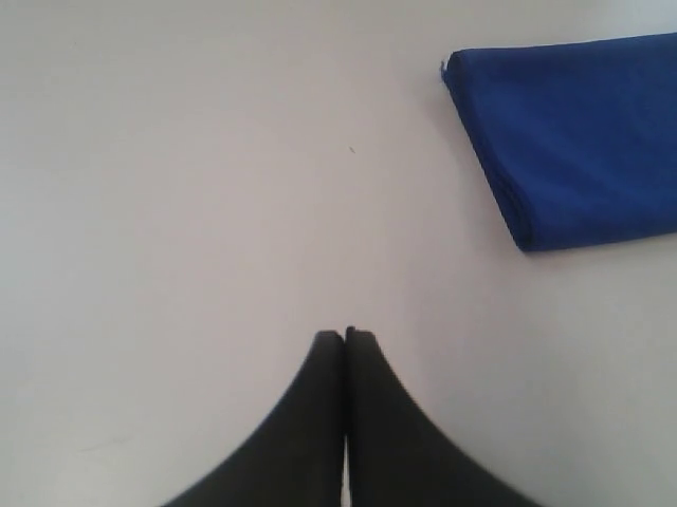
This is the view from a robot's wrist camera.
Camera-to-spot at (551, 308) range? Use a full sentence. Measured from the camera, the spot at (551, 308) is 314 mm away.
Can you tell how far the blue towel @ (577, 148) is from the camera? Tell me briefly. The camera depth at the blue towel @ (577, 148) is 364 mm.
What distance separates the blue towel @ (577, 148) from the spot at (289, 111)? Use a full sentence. From the blue towel @ (577, 148) to the spot at (289, 111) it is 208 mm.
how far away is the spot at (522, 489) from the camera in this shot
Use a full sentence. Seen from the camera, the spot at (522, 489) lies at a depth of 260 mm.
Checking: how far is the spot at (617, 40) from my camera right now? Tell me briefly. The camera depth at the spot at (617, 40) is 417 mm.
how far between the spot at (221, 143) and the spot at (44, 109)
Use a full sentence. The actual distance between the spot at (221, 143) and the spot at (44, 109) is close to 132 mm.
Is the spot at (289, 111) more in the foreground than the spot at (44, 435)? no
